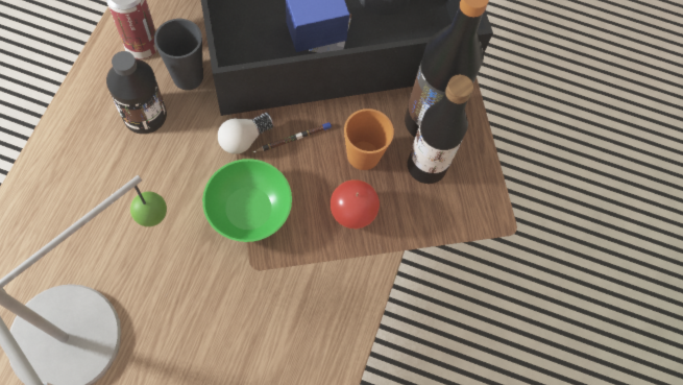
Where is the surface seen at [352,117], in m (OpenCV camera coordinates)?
(0.016, -0.105, 0.998)

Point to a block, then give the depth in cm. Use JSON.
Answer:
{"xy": [317, 17], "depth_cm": 106.2}

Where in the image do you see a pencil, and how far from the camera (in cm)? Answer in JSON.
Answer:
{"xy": [294, 137], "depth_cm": 105.8}

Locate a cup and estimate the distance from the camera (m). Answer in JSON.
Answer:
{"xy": [367, 137], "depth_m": 1.056}

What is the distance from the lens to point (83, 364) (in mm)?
911

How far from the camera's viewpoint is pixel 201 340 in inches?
37.24

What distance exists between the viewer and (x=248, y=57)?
1111 millimetres

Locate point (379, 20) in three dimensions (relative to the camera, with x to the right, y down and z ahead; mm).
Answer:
(61, -279, 1153)

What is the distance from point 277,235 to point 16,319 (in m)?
0.360

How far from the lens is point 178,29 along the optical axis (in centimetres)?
102.7

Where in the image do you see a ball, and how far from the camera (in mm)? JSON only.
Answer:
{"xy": [148, 210], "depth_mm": 778}

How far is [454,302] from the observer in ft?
5.465

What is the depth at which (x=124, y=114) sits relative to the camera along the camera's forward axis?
3.293 ft

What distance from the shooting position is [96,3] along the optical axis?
1913 mm

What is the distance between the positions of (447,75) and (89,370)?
0.592m

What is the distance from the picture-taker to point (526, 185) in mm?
1791

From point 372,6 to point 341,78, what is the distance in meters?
0.172
